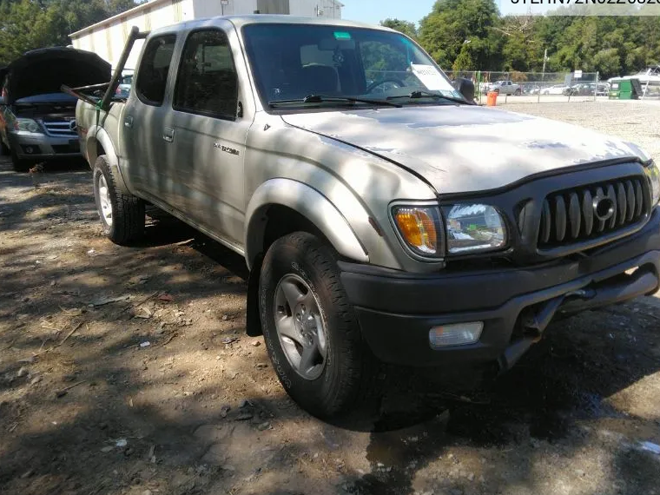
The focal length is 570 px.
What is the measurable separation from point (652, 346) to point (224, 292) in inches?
116

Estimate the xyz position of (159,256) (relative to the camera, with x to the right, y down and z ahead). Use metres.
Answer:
(-1.57, 0.08, 5.25)

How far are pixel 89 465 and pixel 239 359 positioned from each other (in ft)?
3.51

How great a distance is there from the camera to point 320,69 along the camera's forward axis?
351 cm

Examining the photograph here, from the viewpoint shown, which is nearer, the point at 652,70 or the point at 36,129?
the point at 36,129

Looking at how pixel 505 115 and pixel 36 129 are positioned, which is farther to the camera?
pixel 36 129

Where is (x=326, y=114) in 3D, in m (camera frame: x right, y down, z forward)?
(-0.02, -0.73, 3.08)

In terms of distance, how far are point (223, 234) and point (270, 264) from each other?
87 centimetres

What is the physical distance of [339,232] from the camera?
7.62ft

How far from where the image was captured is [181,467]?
8.00ft

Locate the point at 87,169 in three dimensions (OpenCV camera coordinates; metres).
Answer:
(-4.41, -1.41, 10.36)

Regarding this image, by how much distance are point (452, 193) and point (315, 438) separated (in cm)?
130

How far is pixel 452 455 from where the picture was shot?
247cm

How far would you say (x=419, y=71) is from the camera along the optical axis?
395 cm

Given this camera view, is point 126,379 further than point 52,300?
No

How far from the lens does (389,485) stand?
7.58 feet

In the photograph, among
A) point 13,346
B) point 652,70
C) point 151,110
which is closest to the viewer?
point 13,346

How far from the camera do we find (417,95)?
3662 mm

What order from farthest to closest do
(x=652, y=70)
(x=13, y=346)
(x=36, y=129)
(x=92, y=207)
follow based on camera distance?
(x=652, y=70) > (x=36, y=129) > (x=92, y=207) > (x=13, y=346)

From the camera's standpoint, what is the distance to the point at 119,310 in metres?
4.09

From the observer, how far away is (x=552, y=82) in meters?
41.7

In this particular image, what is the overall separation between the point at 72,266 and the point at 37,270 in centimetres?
28

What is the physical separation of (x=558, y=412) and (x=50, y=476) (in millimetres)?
2325
